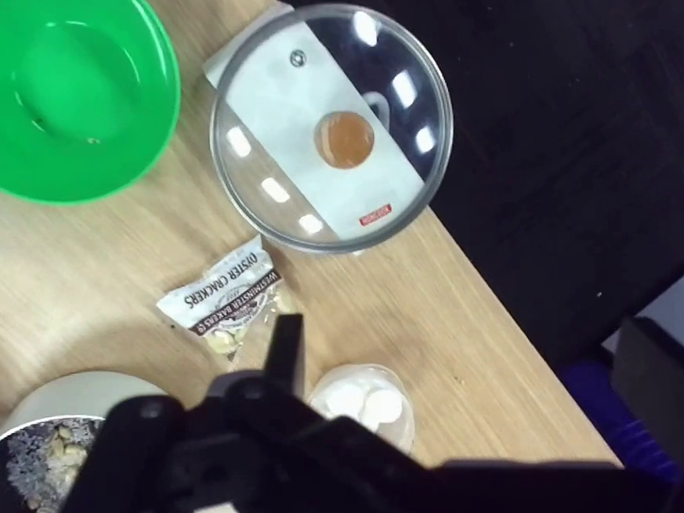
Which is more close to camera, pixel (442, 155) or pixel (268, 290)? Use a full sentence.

For pixel (442, 155) versus pixel (268, 290), closer to the camera is pixel (442, 155).

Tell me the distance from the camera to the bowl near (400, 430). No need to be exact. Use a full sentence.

The depth of the bowl near (400, 430) is 482 mm.

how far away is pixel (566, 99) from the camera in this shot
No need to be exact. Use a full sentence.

By my estimate, pixel (566, 99) is 1225 mm from the camera.

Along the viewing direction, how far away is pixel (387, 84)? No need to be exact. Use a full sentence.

The distance between the camera and pixel (387, 84) comes out to 393 mm.

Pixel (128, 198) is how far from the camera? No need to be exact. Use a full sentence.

Pixel (128, 198) sits 459 mm from the camera.

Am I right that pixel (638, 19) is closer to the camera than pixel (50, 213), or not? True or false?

false

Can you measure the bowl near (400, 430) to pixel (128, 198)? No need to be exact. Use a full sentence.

Pixel (128, 198) lies at a distance from the bowl near (400, 430) of about 292 mm.

